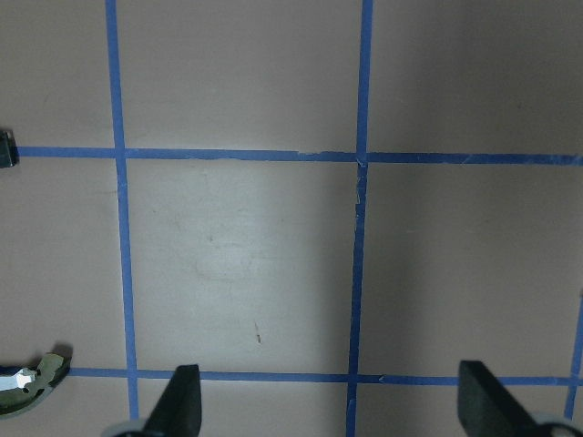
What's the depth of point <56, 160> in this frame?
approx. 42.2 cm
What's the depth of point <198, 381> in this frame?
approx. 14.3 cm
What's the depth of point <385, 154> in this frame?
approx. 41.6 cm
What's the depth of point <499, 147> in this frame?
approx. 41.3 cm
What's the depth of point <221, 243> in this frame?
approx. 43.5 cm
